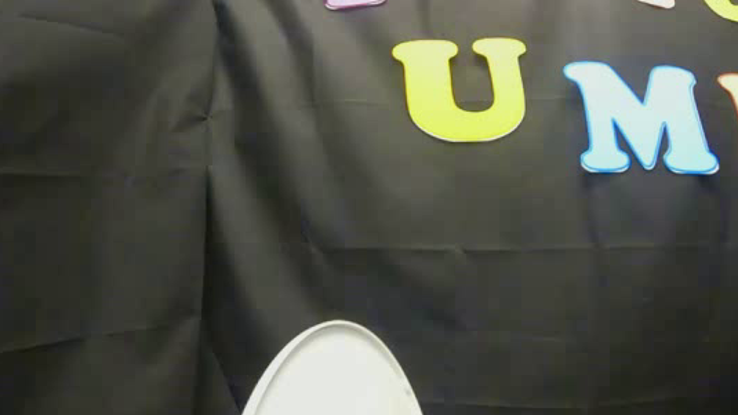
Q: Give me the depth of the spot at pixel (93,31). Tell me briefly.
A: 32.1 inches or so.
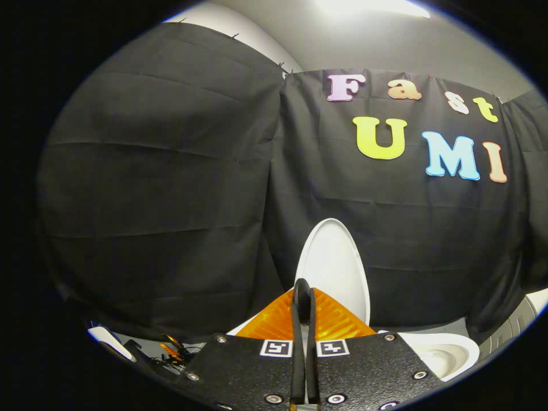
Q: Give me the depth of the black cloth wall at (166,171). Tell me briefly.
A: 26.4 inches or so.
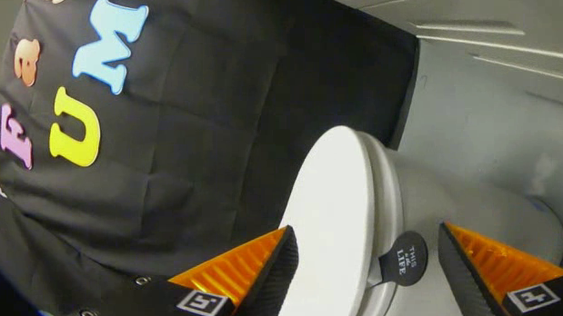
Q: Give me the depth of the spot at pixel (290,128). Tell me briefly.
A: 43.7 inches or so.
